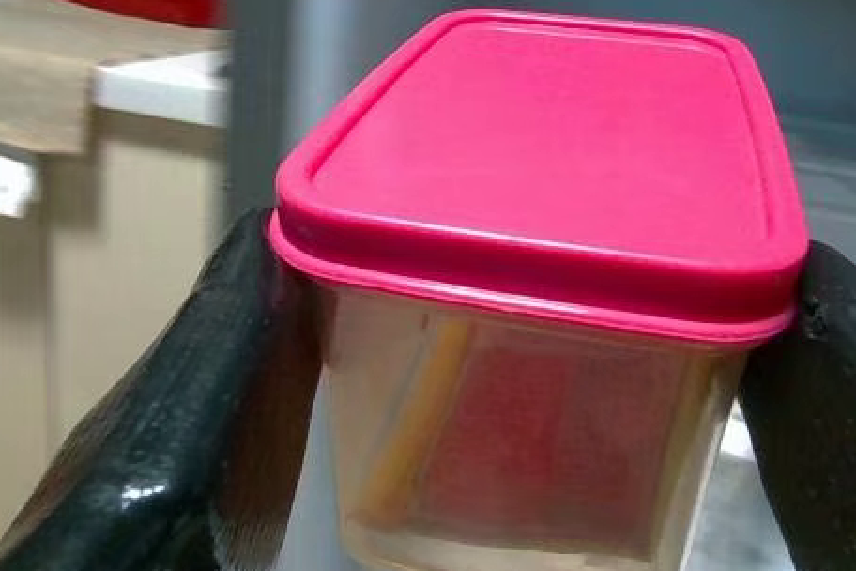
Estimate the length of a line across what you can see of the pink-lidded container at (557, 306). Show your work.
Actual size ≈ 5.0 cm
Edge pixels: (272, 246), (750, 348)
Apparent size = √((750 − 272)² + (348 − 246)²) = 489 px
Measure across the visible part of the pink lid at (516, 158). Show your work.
Actual size ≈ 5.8 cm
Edge pixels: (314, 130), (799, 199)
Apparent size = √((799 − 314)² + (199 − 130)²) = 490 px
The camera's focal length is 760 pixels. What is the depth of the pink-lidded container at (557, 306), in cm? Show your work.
Depth = focal length × actual size / apparent size = 760 × 5.0 / 489 = 7.8 cm
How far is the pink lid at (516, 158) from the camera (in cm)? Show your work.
Depth = focal length × actual size / apparent size = 760 × 5.8 / 490 = 9.0 cm
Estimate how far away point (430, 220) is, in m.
0.077
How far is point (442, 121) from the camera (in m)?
0.107
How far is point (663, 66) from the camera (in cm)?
12.8
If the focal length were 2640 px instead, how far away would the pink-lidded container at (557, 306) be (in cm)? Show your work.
Depth = focal length × actual size / apparent size = 2640 × 5.0 / 489 = 27.0 cm
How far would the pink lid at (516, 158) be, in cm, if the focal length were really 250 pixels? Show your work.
Depth = focal length × actual size / apparent size = 250 × 5.8 / 490 = 3.0 cm
